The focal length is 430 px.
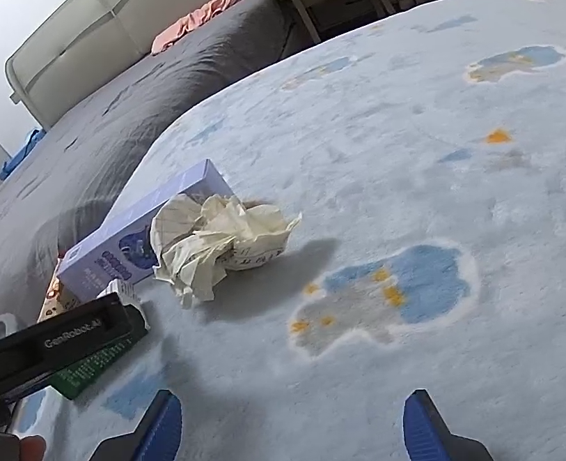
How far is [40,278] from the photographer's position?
1.707ft

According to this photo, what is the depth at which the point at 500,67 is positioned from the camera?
28.6 centimetres

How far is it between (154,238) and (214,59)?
32.06 inches

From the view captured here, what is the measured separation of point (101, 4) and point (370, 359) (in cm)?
268.1

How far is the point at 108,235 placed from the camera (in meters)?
0.30

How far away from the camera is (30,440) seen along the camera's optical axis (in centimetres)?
16.7

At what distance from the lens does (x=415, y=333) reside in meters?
0.16

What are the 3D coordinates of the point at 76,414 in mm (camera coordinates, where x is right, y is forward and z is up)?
(-137, 238, -115)

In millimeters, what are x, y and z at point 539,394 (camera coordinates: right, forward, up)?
(86, 117, -51)

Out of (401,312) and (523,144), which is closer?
(401,312)

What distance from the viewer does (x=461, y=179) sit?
215 millimetres

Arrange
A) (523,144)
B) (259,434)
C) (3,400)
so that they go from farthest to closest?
1. (523,144)
2. (259,434)
3. (3,400)

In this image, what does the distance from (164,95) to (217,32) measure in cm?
54.2

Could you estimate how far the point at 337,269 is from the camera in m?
0.21

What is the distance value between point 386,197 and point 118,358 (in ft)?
0.64

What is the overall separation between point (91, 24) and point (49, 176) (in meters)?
1.93

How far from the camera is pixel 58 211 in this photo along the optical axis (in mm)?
529

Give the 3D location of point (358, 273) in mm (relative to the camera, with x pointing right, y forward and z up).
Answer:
(36, 204, -20)

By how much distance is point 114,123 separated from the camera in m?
0.73

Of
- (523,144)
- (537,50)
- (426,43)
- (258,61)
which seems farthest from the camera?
(258,61)

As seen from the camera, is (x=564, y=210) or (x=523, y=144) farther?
(x=523, y=144)

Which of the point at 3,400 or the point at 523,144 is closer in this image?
the point at 3,400

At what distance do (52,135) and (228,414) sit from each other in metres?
2.32
